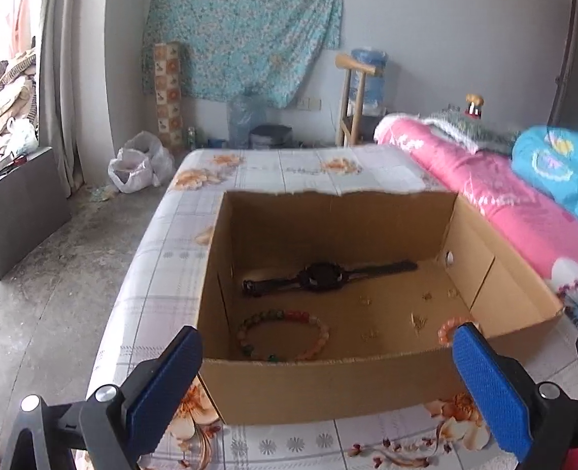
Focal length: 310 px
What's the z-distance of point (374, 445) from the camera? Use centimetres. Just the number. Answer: 21.4
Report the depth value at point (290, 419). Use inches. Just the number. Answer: 9.0
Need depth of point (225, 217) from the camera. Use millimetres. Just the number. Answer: 324
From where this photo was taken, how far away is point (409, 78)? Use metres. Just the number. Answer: 1.950
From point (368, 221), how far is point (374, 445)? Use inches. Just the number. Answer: 10.1
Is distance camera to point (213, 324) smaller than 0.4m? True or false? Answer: true
